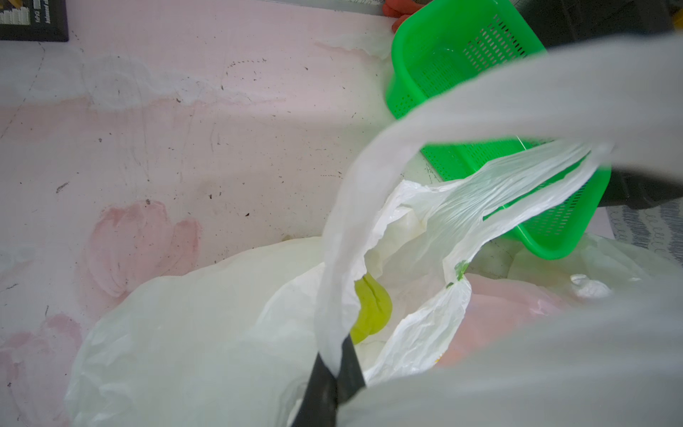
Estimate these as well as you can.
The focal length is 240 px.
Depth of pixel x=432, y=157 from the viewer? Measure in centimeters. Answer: Roughly 38.9cm.
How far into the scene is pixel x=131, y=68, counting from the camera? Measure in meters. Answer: Roughly 0.302m from the viewpoint.
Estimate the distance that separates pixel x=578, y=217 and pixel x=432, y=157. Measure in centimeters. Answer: They're about 22.7cm apart.
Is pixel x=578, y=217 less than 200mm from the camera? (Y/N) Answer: N
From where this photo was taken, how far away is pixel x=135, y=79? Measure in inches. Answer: 11.9in or so.
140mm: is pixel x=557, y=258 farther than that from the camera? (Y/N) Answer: Y
